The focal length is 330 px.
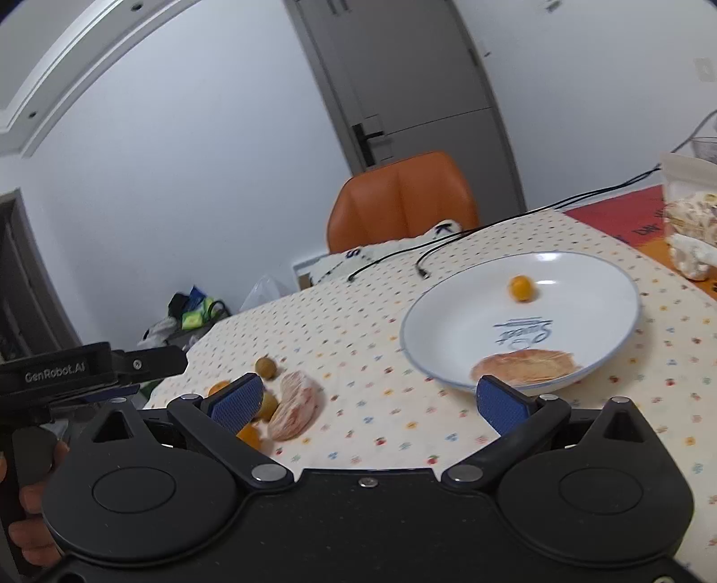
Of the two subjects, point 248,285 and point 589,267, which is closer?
point 589,267

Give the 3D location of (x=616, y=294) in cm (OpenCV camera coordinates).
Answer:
(20.7, -0.2, 22.5)

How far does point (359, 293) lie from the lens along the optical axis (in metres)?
0.513

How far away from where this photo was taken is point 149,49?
4.301ft

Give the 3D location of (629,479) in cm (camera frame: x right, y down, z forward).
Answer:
(5.1, 3.6, 4.3)

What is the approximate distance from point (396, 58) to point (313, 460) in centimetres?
183.3

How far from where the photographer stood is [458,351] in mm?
285

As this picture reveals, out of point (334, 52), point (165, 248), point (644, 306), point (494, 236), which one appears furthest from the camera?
point (165, 248)

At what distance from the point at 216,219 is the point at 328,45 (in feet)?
3.819

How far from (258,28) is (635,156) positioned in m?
1.883

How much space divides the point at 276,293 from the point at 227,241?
0.479 meters

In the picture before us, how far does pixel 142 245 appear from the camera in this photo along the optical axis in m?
1.807

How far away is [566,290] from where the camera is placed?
0.284m

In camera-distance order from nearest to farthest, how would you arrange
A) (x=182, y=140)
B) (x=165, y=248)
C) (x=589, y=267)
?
(x=589, y=267) < (x=182, y=140) < (x=165, y=248)

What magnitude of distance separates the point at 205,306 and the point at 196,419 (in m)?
1.961

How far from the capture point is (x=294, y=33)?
136.7 cm

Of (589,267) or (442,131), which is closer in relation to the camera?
(589,267)

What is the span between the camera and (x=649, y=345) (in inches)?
7.54

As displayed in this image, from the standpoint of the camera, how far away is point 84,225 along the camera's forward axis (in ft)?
5.668

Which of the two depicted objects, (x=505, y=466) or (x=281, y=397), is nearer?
(x=505, y=466)

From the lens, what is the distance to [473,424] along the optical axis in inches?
8.33

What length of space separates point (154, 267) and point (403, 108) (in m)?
1.797

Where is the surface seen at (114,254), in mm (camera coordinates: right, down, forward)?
(-1765, -296, 1820)
